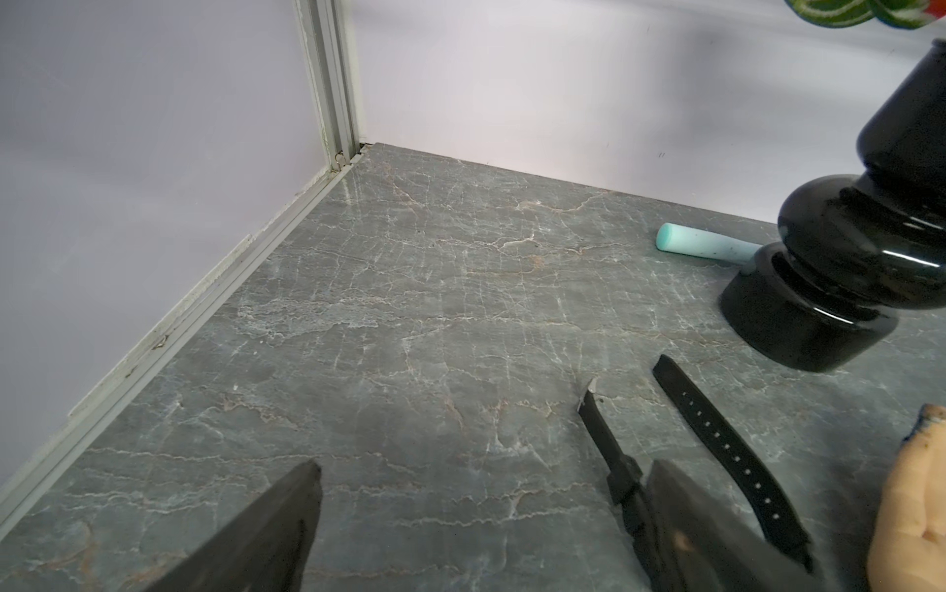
For the TCP to reach the black vase at pixel x=855, y=262, what translation is needed in the TCP frame (millimetres)?
=> 226 right, 13 up, 122 forward
